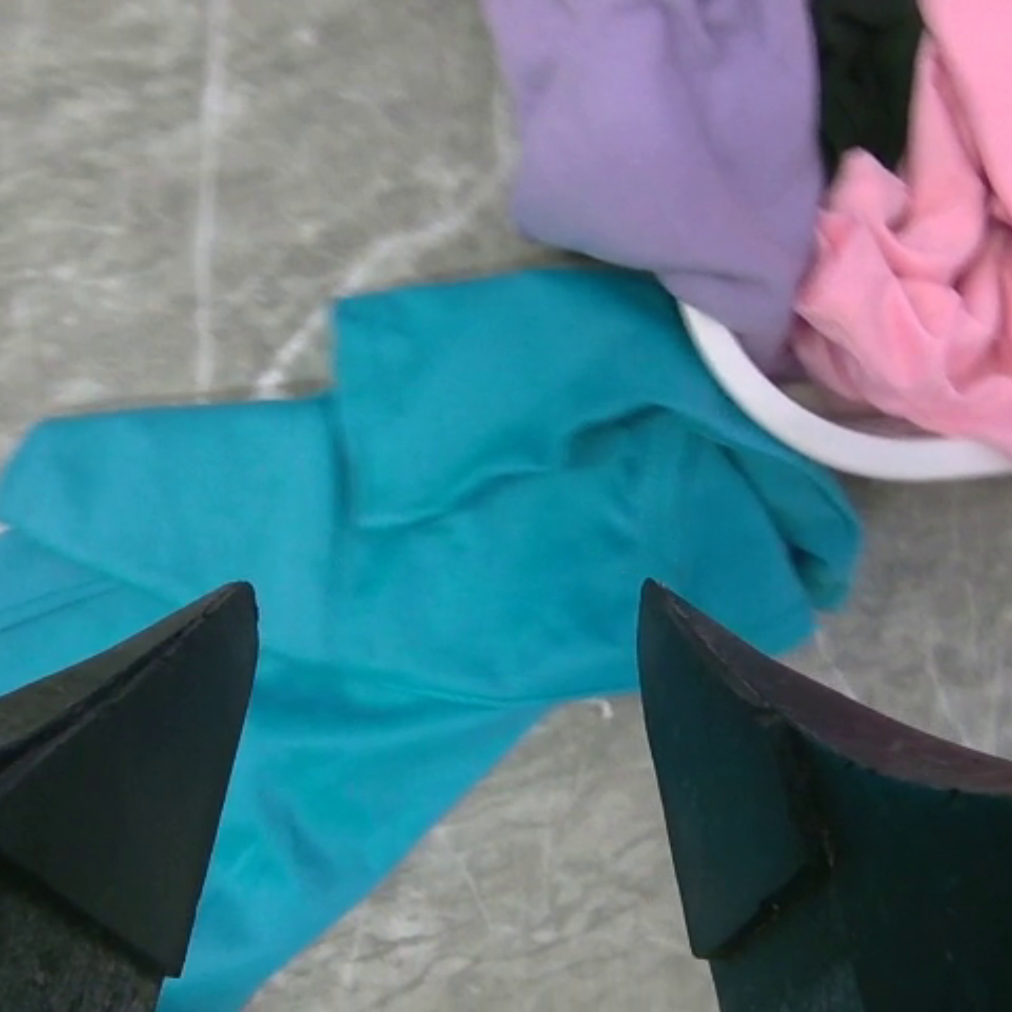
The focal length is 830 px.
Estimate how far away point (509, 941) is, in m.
0.336
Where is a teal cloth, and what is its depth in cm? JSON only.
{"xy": [448, 526], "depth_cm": 30.4}
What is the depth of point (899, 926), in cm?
6.1
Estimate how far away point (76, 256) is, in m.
0.333
